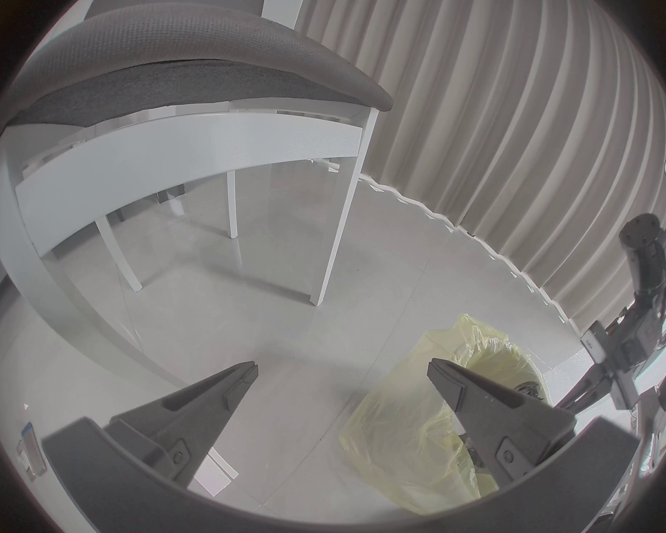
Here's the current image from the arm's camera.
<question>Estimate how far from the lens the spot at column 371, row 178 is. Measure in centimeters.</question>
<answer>137.3 cm.</answer>
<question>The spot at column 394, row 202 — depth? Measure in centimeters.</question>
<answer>118.0 cm.</answer>
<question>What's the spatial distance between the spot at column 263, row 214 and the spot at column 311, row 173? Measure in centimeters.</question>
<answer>70.3 cm.</answer>
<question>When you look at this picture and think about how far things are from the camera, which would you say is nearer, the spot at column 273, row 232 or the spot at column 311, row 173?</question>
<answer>The spot at column 273, row 232.</answer>
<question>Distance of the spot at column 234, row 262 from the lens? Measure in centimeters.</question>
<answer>51.7 cm.</answer>
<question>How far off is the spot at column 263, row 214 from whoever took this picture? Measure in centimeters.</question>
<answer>72.9 cm.</answer>
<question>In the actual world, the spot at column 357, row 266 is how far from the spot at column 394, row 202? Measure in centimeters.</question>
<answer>76.9 cm.</answer>
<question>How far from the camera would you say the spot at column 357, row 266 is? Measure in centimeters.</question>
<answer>62.7 cm.</answer>
